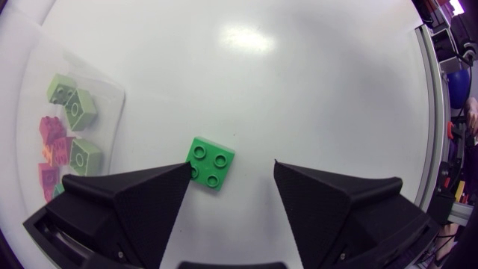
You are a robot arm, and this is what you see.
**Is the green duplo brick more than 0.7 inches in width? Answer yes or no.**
Yes

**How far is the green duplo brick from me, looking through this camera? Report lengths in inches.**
Around 4.7 inches

